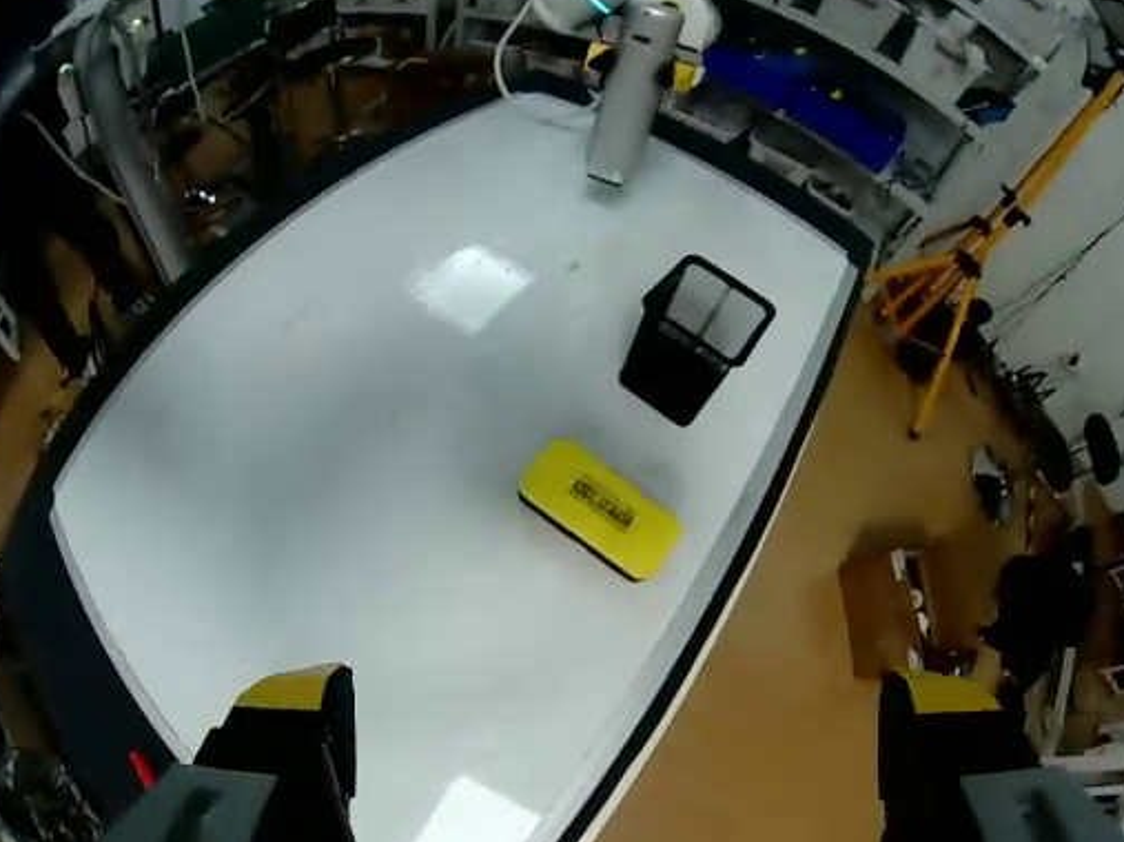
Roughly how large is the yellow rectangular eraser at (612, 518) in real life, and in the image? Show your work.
True size ≈ 11.1 cm
Edges: (534, 460), (665, 558)
Size in pixels = √((665 - 534)² + (558 - 460)²) = 164 px
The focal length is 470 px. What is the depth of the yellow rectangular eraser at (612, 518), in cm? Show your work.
Distance from the camera = focal length × true size / size in pixels = 470 × 11.1 / 164 = 31.8 cm
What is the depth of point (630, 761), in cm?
27.9
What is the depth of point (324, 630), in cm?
26.3
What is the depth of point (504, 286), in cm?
39.7
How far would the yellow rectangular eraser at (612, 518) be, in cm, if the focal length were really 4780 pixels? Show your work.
Distance from the camera = focal length × true size / size in pixels = 4780 × 11.1 / 164 = 323.5 cm
